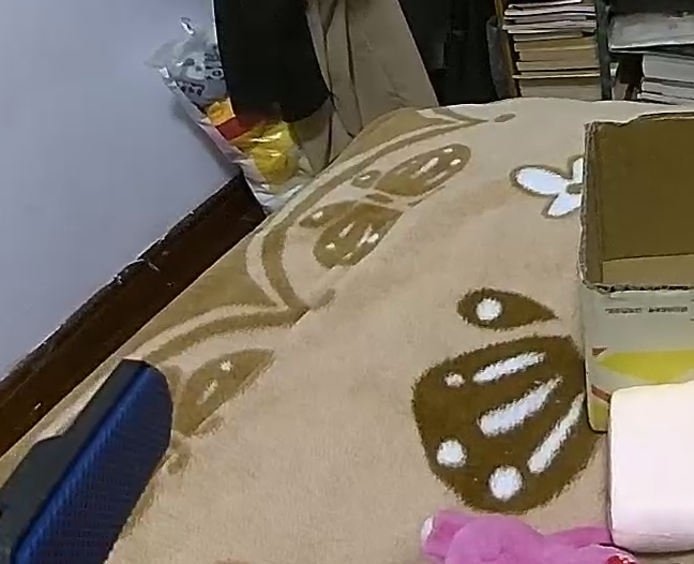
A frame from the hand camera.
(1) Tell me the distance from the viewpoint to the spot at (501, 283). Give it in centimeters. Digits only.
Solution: 43.8
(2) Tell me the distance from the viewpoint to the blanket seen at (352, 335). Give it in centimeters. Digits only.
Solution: 44.0
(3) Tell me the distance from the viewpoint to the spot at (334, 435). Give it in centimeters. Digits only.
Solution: 38.2
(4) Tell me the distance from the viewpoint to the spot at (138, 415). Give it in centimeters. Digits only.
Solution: 10.1
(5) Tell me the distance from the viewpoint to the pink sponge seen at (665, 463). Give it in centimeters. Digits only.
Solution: 25.6
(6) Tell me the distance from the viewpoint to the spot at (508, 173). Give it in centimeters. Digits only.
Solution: 53.7
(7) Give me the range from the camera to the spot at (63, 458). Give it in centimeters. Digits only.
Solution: 8.5
